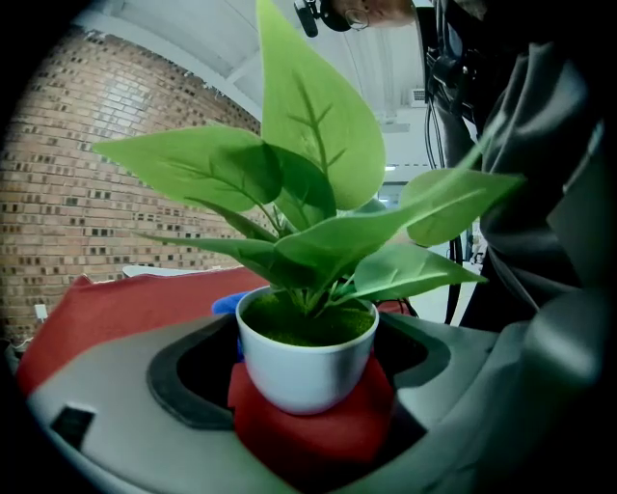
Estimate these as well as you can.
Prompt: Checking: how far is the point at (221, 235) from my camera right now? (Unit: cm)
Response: 162 cm

